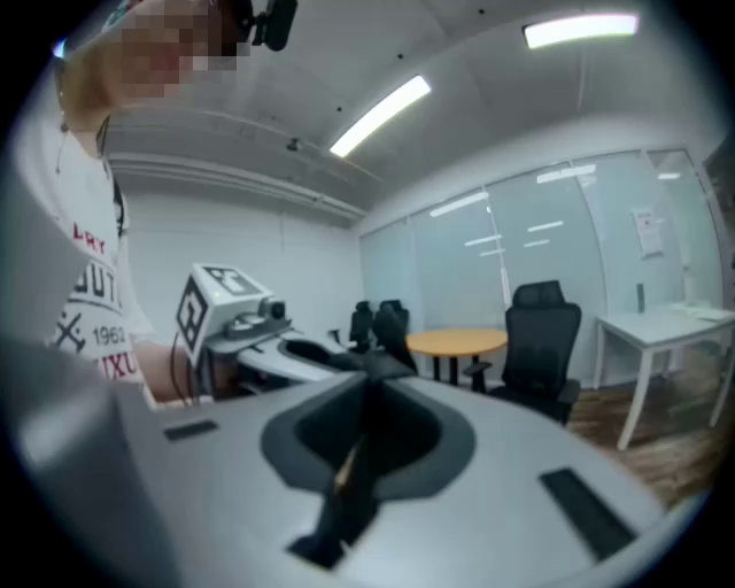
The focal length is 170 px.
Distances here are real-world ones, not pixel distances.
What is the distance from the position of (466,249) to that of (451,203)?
63.8 cm

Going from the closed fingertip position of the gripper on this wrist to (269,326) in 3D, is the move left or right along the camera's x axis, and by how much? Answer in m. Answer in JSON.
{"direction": "left", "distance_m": 0.099}

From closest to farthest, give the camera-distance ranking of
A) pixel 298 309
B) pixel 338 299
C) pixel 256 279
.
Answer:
1. pixel 256 279
2. pixel 298 309
3. pixel 338 299

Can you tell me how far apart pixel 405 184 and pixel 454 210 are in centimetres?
95.0

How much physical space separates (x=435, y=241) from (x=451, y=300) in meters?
0.776

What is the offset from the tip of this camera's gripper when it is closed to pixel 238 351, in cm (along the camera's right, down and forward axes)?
(-10.2, -0.1, 1.1)

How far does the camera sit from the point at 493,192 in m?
1.592

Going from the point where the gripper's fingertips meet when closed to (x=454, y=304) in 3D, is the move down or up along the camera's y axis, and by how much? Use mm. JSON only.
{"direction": "down", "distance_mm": 136}

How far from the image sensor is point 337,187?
300.6 cm

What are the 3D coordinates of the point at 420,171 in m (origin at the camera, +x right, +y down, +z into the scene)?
(0.742, -1.744, 2.227)

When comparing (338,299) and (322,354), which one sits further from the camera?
(338,299)

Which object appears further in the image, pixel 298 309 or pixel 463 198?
pixel 298 309

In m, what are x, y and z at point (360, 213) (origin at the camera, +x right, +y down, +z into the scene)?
(-0.191, -1.353, 2.917)

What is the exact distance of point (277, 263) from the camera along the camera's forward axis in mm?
2284

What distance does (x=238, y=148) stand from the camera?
70.70 inches

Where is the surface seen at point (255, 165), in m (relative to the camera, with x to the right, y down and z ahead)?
(-1.752, -1.877, 2.011)

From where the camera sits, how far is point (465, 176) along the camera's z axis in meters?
1.791

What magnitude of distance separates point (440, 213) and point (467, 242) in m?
0.555

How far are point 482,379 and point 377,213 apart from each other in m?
2.755

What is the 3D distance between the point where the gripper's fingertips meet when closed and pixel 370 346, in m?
2.531

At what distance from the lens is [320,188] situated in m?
2.762

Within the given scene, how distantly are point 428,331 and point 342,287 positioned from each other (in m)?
1.591

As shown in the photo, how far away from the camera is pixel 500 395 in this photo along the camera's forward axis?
0.867 m

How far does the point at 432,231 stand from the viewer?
2.156m

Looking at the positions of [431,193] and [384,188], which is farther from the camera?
[384,188]

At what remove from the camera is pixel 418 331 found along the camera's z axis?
2283 mm

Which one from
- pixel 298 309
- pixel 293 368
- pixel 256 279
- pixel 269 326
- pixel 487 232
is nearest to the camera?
pixel 293 368
